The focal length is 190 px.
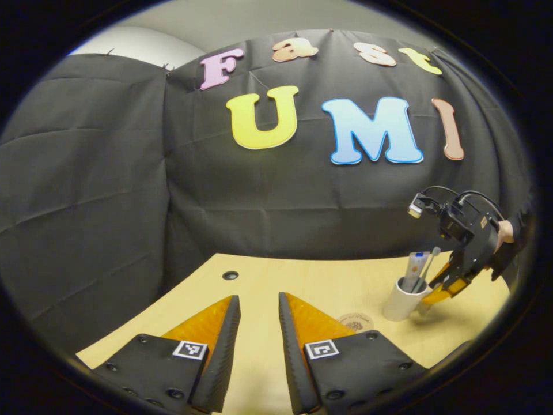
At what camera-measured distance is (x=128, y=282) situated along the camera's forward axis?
25.96 inches

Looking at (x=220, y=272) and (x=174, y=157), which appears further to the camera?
(x=174, y=157)

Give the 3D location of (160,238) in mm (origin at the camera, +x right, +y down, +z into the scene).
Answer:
(-680, 204, 914)

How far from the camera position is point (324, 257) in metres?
0.826

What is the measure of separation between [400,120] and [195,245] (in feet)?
4.324

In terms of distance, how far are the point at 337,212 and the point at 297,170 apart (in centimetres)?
27.1

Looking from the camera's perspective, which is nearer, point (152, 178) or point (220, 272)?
point (220, 272)

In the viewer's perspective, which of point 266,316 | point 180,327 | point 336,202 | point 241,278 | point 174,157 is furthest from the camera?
point 174,157

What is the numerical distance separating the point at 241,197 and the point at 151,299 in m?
0.883

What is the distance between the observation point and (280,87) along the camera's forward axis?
0.714 metres

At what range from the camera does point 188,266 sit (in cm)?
104.4

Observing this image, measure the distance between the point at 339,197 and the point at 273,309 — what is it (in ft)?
1.842

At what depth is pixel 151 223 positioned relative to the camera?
864mm

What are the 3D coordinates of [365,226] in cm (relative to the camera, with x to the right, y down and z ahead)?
(39.9, 9.1, 75.1)

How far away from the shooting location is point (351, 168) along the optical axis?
72.0cm

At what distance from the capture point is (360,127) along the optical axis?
2.193ft

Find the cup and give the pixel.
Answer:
[402,299]

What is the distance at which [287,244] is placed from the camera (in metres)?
0.857
